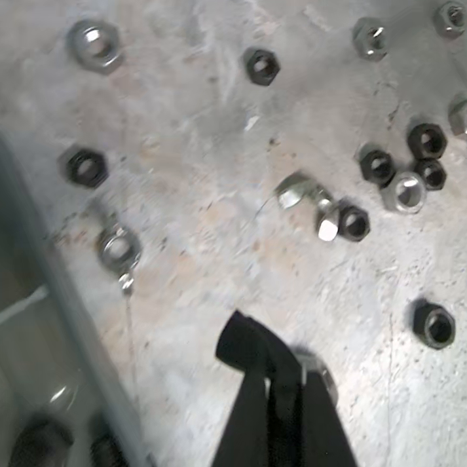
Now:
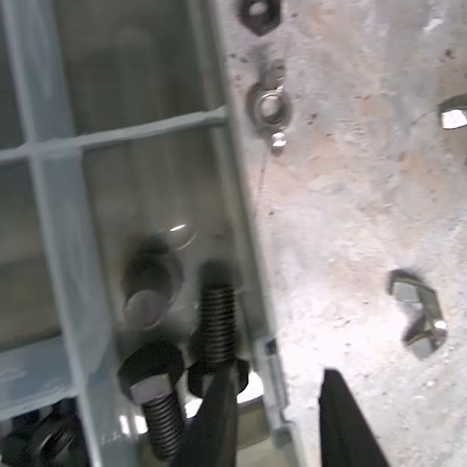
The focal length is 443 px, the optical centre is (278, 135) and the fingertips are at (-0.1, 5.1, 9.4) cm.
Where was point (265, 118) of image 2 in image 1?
[117, 260]
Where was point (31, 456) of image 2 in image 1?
out of view
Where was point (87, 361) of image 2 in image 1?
out of view
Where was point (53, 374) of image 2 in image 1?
out of view
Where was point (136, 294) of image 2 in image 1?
out of view
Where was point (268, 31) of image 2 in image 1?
[101, 182]
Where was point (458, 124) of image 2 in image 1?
[294, 202]
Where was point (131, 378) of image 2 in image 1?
out of view
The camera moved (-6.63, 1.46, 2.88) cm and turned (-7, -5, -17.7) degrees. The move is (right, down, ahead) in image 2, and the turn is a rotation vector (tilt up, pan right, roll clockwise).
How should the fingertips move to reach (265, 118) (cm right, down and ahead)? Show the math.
In image 1: (117, 260)
Lens distortion: small
Without the rotation = (117, 260) rotated by (7, 5, 17.7) degrees = (141, 155)
Disparity in x = 141 - 265 = -124 px
Pixels from centre = 141 - 278 = -137 px
Depth = (focal length · move right - pixels from centre · move ahead) / disparity = (443 · (-6.63) - (-137) · 2.88) / (-124) = (-2937.09 - (-394.56)) / (-124) = -2542.53 / (-124) = 20.5 cm
Right of the camera = (x - centre x) · depth / focal length = (265 - 278) · 20.5 / 443 = -0.6 cm
Down from the camera = (y - centre y) · depth / focal length = (118 - 135) · 20.5 / 443 = -0.8 cm
Offset = (right, down, depth) - fingertips = (-0.6, -0.8, 20.5) - (-0.1, 5.1, 9.4) = (-0.5, -5.9, 11.1) cm
Would the fingertips close on that exact spot? no
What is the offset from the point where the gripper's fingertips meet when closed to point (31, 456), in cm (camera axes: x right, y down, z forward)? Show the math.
In image 1: out of view, so can't triangulate
Estimated depth ≈ 17.4 cm
Right of the camera ≈ -9.7 cm
Down from the camera ≈ 11.8 cm
Offset = (right, down, depth) - fingertips = (-9.7, 11.8, 17.4) - (-0.1, 5.1, 9.4) = (-9.6, 6.7, 8.0) cm
Would the fingertips close on that exact spot? no
